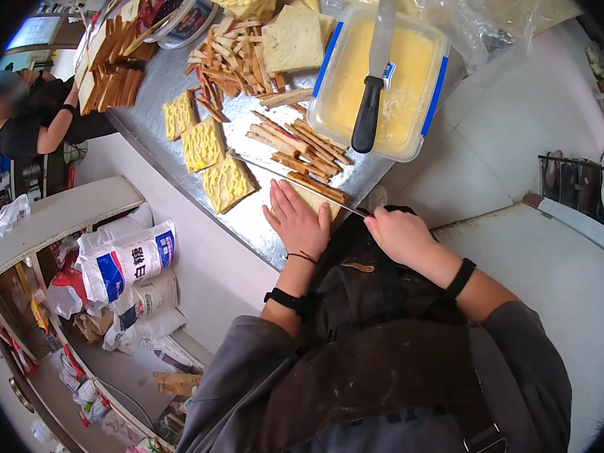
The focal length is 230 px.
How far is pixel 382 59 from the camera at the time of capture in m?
0.260

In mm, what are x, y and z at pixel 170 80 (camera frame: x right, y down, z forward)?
(-344, -380, 443)

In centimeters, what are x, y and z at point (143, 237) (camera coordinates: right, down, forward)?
(-107.6, 6.3, 130.7)

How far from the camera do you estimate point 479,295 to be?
24.4 centimetres

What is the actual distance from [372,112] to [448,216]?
3.562ft

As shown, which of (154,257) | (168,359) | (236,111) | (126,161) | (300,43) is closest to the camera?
(300,43)

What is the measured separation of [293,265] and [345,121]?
0.254 m

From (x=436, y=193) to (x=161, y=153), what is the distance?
1.236 m

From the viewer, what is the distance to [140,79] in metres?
0.456

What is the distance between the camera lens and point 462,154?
971 mm

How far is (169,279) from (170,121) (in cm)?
159.9

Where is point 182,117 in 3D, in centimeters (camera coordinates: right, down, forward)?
(-27.4, -25.3, 44.1)

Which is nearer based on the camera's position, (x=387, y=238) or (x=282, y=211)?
(x=387, y=238)

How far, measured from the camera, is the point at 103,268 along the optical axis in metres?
0.974

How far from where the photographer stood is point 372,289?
340 millimetres

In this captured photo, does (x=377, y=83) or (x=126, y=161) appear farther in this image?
(x=126, y=161)

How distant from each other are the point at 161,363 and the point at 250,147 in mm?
2667

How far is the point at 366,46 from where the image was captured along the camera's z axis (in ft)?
0.855

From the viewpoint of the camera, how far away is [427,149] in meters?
1.010

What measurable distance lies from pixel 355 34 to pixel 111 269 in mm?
1550

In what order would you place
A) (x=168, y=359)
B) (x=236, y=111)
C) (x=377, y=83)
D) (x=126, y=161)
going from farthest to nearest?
(x=168, y=359)
(x=126, y=161)
(x=236, y=111)
(x=377, y=83)

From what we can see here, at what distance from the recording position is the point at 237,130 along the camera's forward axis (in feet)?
1.484

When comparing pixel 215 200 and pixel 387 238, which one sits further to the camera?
pixel 215 200
